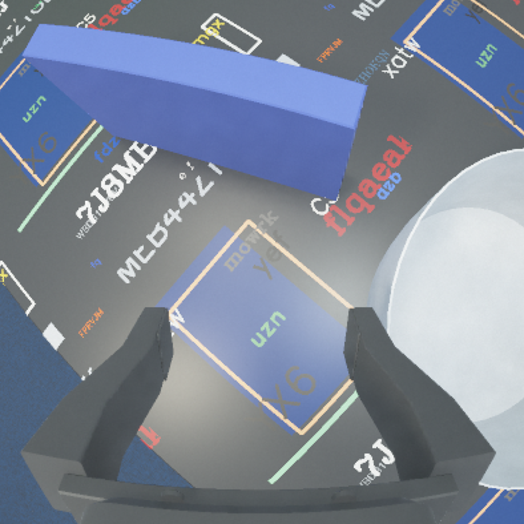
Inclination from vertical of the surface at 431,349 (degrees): 90 degrees
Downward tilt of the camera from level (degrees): 82 degrees
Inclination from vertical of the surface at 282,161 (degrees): 0 degrees
